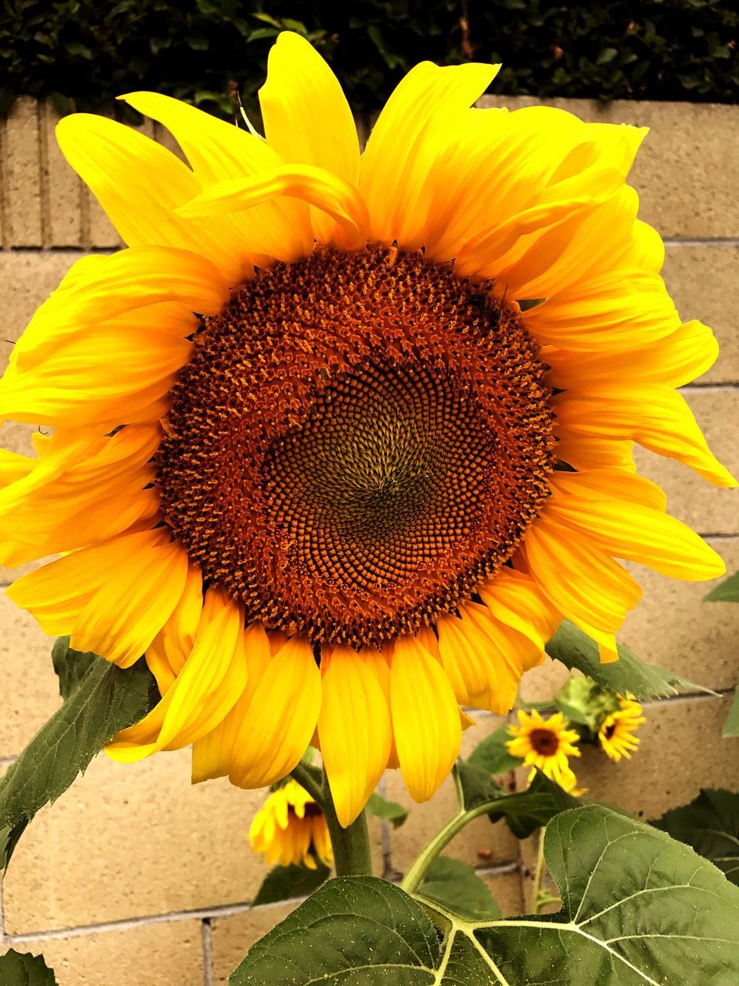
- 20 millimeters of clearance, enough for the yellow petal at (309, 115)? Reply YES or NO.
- NO.
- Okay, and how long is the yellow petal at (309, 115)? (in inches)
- Approximately 3.1 inches.
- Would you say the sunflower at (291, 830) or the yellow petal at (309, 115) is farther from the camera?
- The sunflower.
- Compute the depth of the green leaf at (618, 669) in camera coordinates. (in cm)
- Approximately 61.9 centimeters.
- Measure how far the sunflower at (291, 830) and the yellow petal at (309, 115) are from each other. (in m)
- Approximately 0.475 meters.
